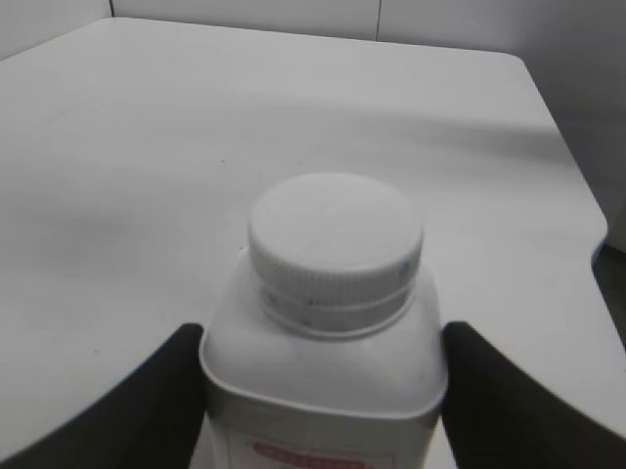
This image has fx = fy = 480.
Prompt: how far away is the bottle @ (323, 382) from the camera in this shot
[a] 10.0 cm
[b] 5.8 cm
Response: a

Prompt: Of the point at (501, 99) and the point at (202, 312), which one is farther from the camera?
[a] the point at (202, 312)
[b] the point at (501, 99)
Response: b

Prompt: delta depth the point at (399, 415) vs the point at (33, 450)?
[a] 4.8 cm
[b] 2.9 cm
Response: b

Prompt: What's the camera depth reading for the point at (540, 367)?
[a] 14.8 cm
[b] 48.5 cm
[c] 32.7 cm
[d] 22.0 cm
Response: d

Prompt: Can you tell how far the point at (169, 42) is from the camera?
[a] 128.7 cm
[b] 60.1 cm
[c] 275.7 cm
[d] 28.1 cm
Response: b

Prompt: Tell me how far it is between the bottle @ (323, 382) and the point at (169, 42).
[a] 58.9 cm
[b] 219.1 cm
[c] 113.6 cm
[d] 422.6 cm
Response: a

Prompt: Looking at this photo, what's the depth of the point at (111, 100)?
[a] 95.5 cm
[b] 202.2 cm
[c] 45.1 cm
Response: c

